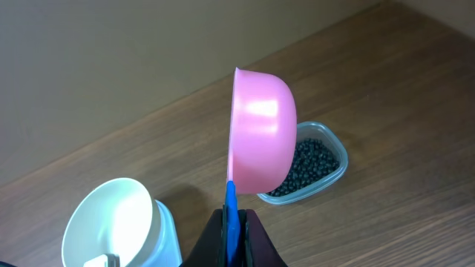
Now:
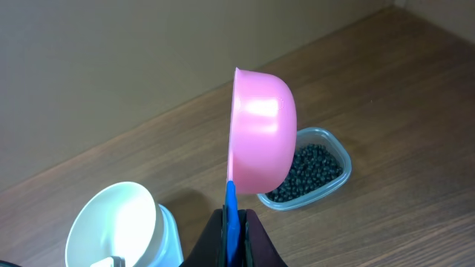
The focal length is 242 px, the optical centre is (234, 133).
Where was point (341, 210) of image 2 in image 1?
[338, 204]
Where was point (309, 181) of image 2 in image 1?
[305, 175]
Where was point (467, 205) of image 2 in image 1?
[461, 197]
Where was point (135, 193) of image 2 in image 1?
[131, 190]
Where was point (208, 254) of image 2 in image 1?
on the gripper
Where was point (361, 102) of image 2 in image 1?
[358, 96]
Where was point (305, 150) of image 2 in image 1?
[302, 144]
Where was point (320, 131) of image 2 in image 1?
[316, 125]
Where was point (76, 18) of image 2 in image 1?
[69, 11]
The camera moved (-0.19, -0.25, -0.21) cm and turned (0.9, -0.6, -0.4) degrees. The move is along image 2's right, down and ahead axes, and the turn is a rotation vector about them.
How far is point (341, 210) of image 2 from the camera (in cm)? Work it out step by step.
Match in image 1: (338, 204)
Lens distortion: small
Corrected for the turn = (338, 204) rotated by (-0.9, 0.6, 0.4) degrees = (341, 209)
Shift in y = 209 - 210 = -1 px, too small to triangulate
Depth ~ 41.1 cm
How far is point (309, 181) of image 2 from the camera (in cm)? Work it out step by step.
Match in image 1: (305, 175)
Lens distortion: small
Corrected for the turn = (305, 175) rotated by (-0.9, 0.6, 0.4) degrees = (308, 180)
Shift in x = 308 - 309 = -1 px, too small to triangulate
Depth ~ 39.3 cm
